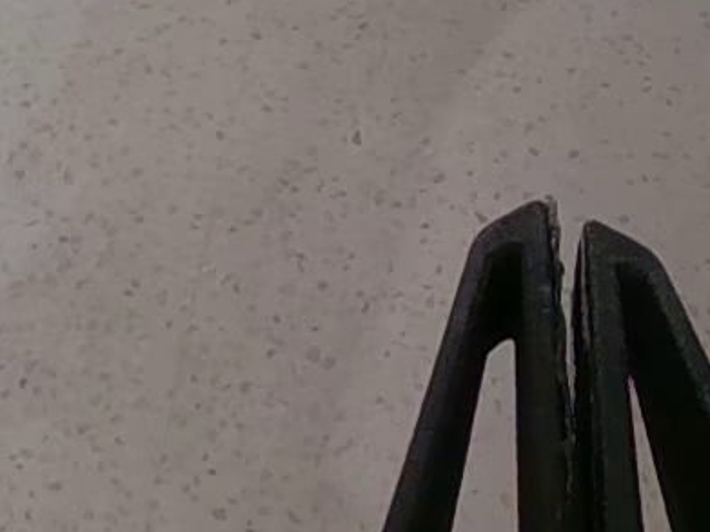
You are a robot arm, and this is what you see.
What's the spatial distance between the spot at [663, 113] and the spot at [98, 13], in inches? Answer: 7.6 inches
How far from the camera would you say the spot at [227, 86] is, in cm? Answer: 39.2 centimetres
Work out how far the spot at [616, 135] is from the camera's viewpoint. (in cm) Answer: 36.8 centimetres
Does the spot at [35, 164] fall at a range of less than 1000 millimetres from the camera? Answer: yes
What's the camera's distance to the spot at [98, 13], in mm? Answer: 413 millimetres
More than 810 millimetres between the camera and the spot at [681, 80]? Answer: no
